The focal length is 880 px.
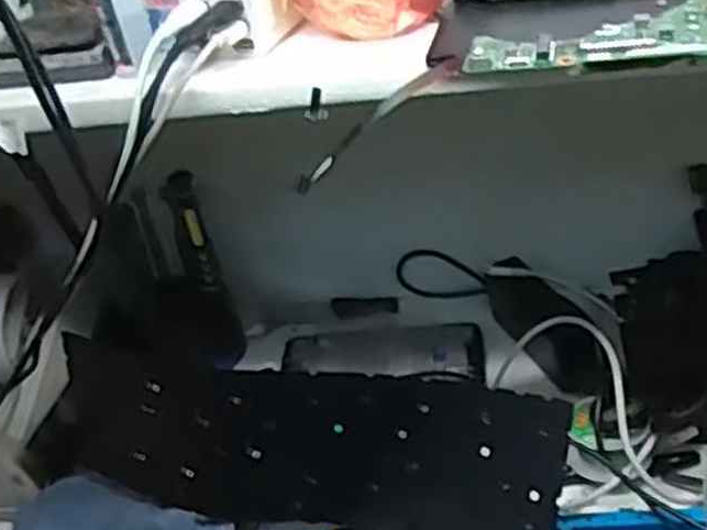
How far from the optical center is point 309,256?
0.756m

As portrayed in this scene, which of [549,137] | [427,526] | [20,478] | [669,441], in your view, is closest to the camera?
[427,526]

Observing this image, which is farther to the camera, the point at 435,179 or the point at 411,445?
the point at 435,179

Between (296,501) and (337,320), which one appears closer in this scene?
(296,501)

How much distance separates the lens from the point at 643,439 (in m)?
0.518

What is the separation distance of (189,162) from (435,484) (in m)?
0.350

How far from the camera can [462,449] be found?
0.487 meters

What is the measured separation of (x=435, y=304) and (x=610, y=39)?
0.358 metres

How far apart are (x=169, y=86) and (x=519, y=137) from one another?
350mm

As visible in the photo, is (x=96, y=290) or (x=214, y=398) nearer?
(x=214, y=398)

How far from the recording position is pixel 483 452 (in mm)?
481

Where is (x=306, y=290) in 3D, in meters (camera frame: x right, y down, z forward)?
(-0.039, 0.023, 0.759)

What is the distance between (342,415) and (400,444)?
3.8 cm

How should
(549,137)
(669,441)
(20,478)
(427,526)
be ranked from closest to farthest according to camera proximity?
(427,526)
(669,441)
(20,478)
(549,137)

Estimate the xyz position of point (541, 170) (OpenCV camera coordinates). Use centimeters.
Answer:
(15.7, -7.8, 73.1)

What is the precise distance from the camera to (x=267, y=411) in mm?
522

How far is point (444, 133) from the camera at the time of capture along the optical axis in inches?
28.76

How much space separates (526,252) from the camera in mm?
745

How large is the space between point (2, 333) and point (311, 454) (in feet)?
0.853

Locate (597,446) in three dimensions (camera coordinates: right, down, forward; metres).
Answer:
(0.151, 0.112, 0.524)

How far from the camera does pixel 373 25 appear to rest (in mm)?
466

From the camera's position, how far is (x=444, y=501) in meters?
0.494

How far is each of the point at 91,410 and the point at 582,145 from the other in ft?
1.438
